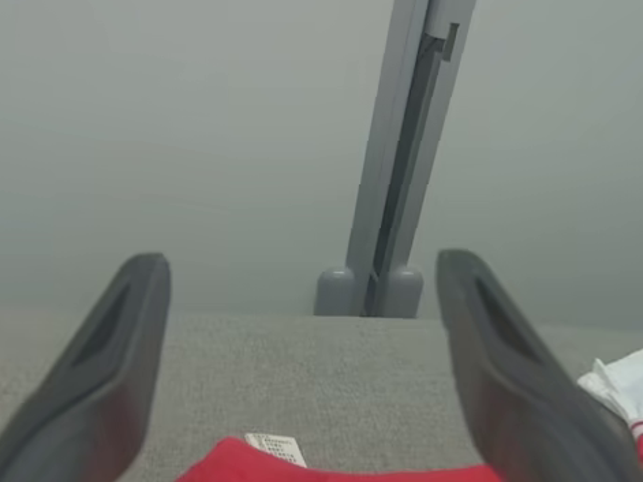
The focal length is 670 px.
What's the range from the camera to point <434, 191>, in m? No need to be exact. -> 0.68
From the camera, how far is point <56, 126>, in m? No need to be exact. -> 0.59
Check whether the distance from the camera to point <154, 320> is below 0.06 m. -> No.
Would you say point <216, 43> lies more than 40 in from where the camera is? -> No.
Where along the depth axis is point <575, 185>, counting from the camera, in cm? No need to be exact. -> 69
